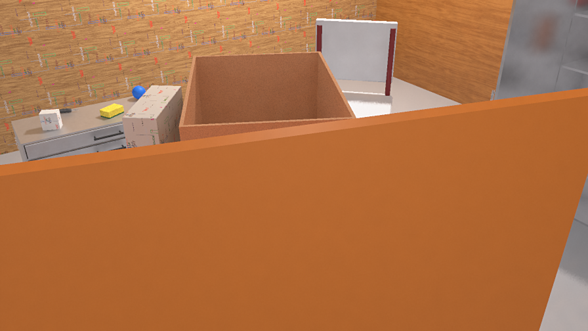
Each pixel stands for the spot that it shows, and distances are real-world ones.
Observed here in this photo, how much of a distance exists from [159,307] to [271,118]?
82.4 cm

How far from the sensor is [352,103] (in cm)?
269.9

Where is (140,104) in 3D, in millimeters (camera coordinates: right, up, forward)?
(-285, 113, 958)

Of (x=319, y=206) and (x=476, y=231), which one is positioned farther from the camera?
(x=476, y=231)

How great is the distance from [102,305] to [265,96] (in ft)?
2.741

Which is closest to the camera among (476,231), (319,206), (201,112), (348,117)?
(319,206)

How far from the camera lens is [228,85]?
1238 millimetres

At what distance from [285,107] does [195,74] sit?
247 mm

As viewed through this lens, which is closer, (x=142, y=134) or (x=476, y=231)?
(x=476, y=231)

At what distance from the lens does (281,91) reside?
4.136ft

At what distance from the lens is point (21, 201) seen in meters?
0.421

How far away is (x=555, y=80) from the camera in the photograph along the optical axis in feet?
8.002

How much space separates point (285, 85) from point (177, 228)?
82.2cm

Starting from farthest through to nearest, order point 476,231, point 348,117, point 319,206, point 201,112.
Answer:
point 201,112, point 348,117, point 476,231, point 319,206

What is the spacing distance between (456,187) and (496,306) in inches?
8.69

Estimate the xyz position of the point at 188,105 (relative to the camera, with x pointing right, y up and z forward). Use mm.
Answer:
(-197, 111, 956)

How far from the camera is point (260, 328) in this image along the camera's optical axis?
1.863 feet

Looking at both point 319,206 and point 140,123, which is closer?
point 319,206

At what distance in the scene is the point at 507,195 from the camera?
58.7 centimetres

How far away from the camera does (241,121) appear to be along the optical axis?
128.6 centimetres

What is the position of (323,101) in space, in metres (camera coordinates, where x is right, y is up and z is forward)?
(0.068, 0.147, 1.181)

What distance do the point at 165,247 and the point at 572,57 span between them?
2.490 m

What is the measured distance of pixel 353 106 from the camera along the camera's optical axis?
2667mm
